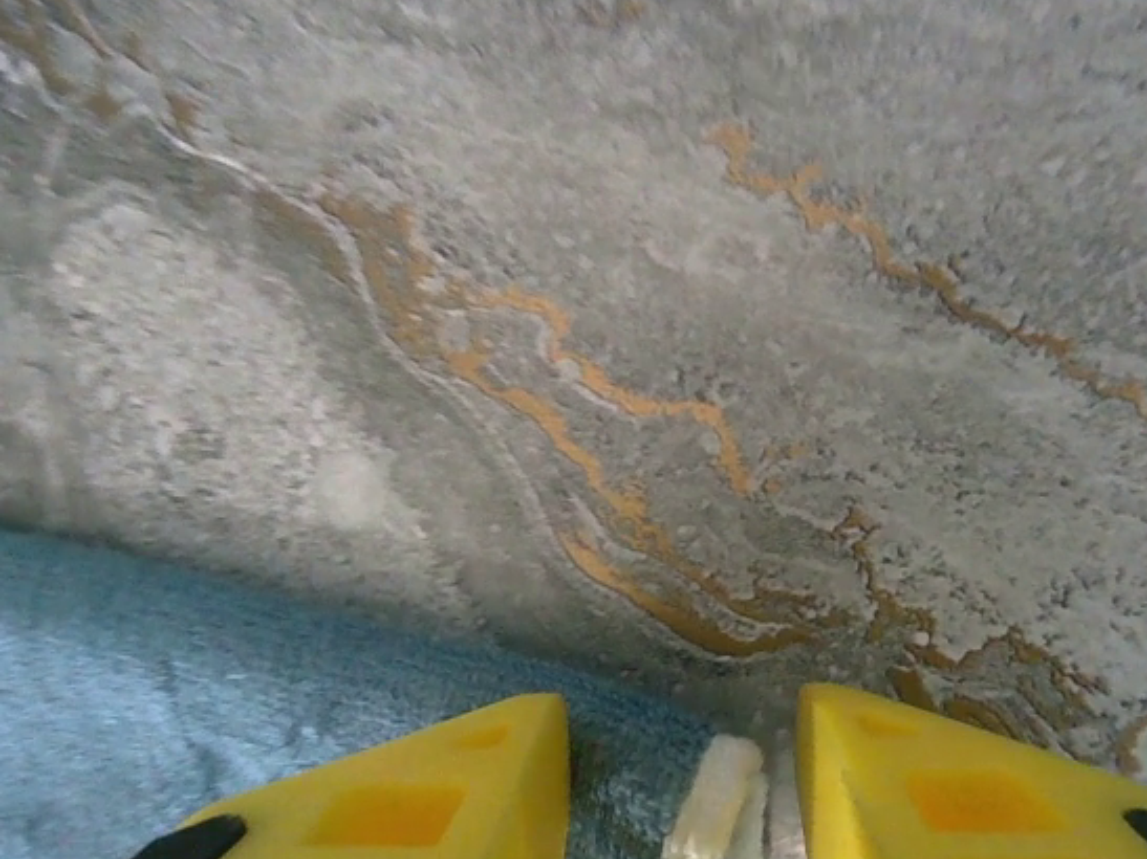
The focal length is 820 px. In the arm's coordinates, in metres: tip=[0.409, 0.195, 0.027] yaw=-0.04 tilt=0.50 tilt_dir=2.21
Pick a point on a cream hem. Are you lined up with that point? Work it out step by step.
Cream hem: at (713, 826)
Where the gripper would land: (700, 705)
Gap right in the picture: about 0.005 m
Gap up in the picture: about -0.009 m
Picture right, in the arm's axes = (cos(yaw), sin(yaw)) = (cos(-0.04), sin(-0.04)) = (0.999, -0.040)
Picture up, in the arm's axes = (-sin(yaw), cos(yaw)) = (0.040, 0.999)
Move = gap right * picture right + gap up * picture up = 0.005 * (0.999, -0.040) + (-0.009) * (0.040, 0.999) = (0.005, -0.009) m
Target = tip + move = (0.409, 0.195) + (0.005, -0.009) = (0.414, 0.186) m
Length of the move = sqrt(0.005^2 + (-0.009)^2) = 0.010 m
Lined up (within 0.02 m)? 0.010 < 0.02, so yes
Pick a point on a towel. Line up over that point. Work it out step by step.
Towel: at (210, 648)
Where the gripper would land: (700, 705)
Gap right in the picture: about -0.070 m
Gap up in the picture: about 0.002 m
Picture right, in the arm's axes = (cos(yaw), sin(yaw)) = (cos(-0.04), sin(-0.04)) = (0.999, -0.040)
Picture up, in the arm's axes = (-sin(yaw), cos(yaw)) = (0.040, 0.999)
Move = gap right * picture right + gap up * picture up = -0.070 * (0.999, -0.040) + 0.002 * (0.040, 0.999) = (-0.070, 0.005) m
Target = tip + move = (0.409, 0.195) + (-0.070, 0.005) = (0.339, 0.200) m
Length of the move = sqrt((-0.070)^2 + 0.005^2) = 0.070 m
Lined up before the move (within 0.02 m)? 0.070 >= 0.02, so no
